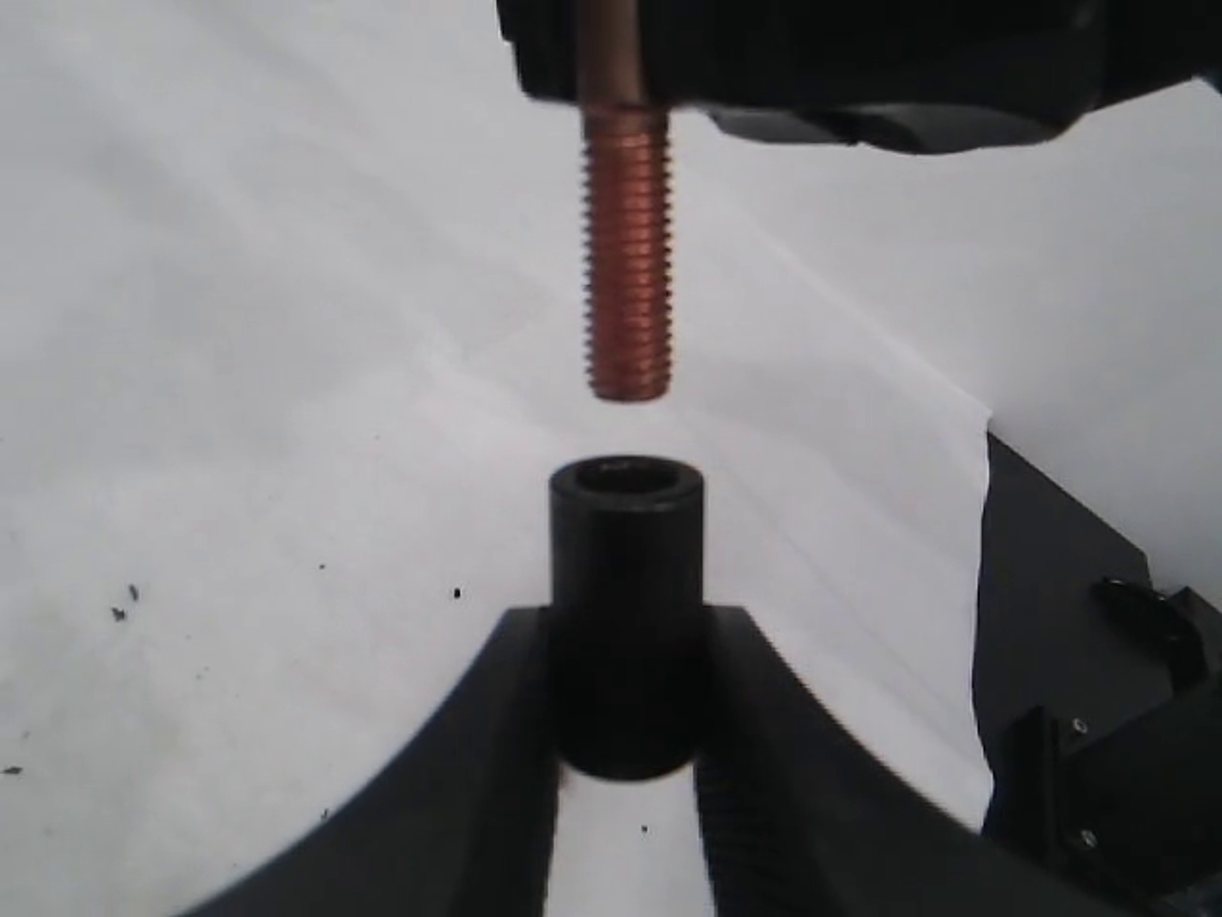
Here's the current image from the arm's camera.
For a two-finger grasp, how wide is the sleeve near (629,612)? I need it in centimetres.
Looks like 1.8 centimetres.
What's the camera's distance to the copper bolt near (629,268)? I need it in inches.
About 4.0 inches from the camera.
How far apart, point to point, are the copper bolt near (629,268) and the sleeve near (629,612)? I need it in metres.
Around 0.038 metres, point to point.
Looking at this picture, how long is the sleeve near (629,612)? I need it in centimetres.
Roughly 3.8 centimetres at its longest.
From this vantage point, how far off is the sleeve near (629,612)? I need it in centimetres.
10.4 centimetres.
